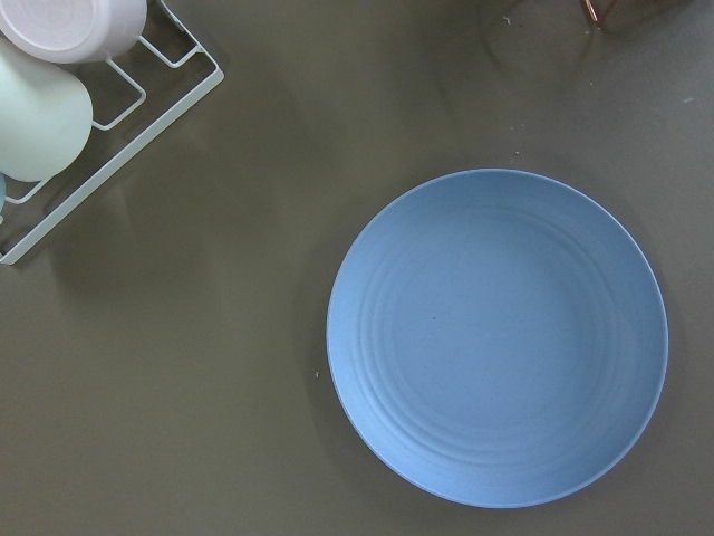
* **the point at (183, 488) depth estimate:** 14.9 inches
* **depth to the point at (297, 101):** 16.1 inches
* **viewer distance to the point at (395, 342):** 14.8 inches
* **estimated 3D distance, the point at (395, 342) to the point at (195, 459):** 6.7 inches
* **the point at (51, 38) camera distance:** 10.6 inches
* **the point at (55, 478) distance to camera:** 15.2 inches
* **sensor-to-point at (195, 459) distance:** 15.0 inches
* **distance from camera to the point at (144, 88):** 16.4 inches
